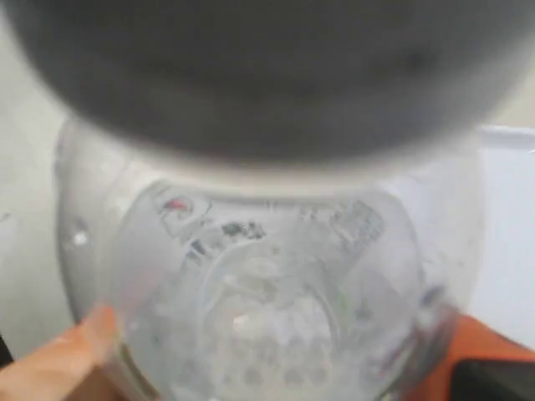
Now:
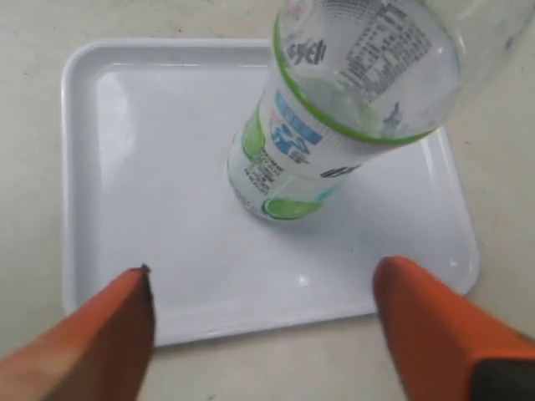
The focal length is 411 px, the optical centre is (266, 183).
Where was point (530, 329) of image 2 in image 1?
out of view
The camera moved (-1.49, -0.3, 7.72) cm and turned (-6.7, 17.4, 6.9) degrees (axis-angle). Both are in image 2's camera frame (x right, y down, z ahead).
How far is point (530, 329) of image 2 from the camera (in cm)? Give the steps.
In image 1: out of view, so can't triangulate
Depth ≈ 28.4 cm
